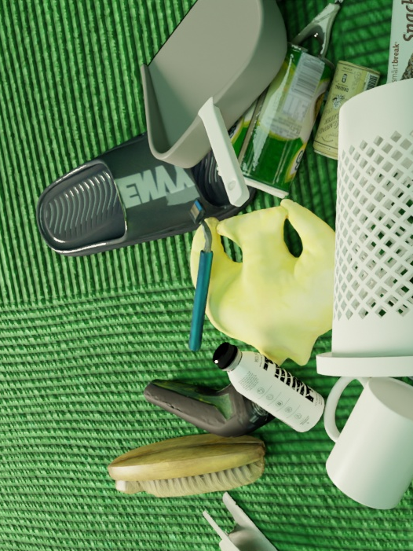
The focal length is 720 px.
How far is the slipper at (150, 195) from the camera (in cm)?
70.9
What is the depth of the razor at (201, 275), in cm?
66.7
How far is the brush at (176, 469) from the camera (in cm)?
74.4
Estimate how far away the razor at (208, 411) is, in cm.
72.8
